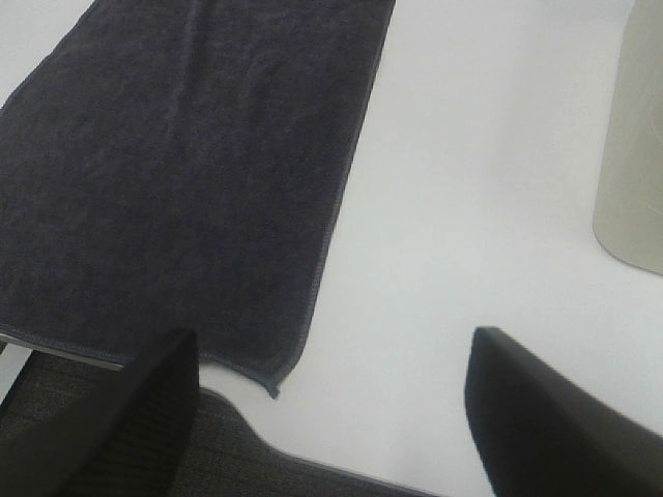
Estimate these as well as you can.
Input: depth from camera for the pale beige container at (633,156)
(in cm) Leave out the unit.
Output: 43.3
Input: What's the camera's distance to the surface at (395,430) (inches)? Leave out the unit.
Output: 12.6
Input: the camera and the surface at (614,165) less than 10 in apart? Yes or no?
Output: No.
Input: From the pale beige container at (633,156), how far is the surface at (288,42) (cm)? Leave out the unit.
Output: 33.0
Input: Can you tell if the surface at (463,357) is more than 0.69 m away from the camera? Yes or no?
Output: No.
